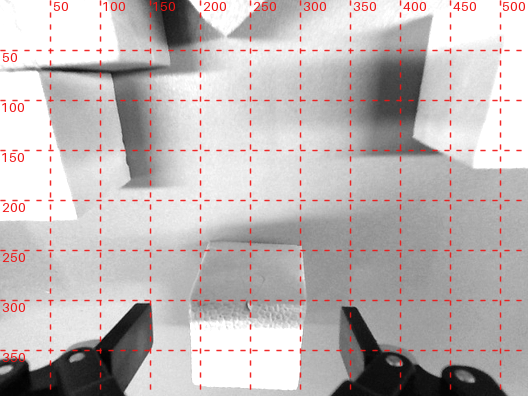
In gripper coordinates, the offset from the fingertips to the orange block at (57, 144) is 76 millimetres to the left, 88 millimetres up and 27 millimetres back.
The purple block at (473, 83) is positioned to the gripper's right.
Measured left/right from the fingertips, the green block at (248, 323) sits 1 millimetre to the right.
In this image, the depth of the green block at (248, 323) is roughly 161 millimetres.
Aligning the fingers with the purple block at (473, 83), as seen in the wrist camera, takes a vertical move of 113 millimetres up.
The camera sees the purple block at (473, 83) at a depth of 129 millimetres.
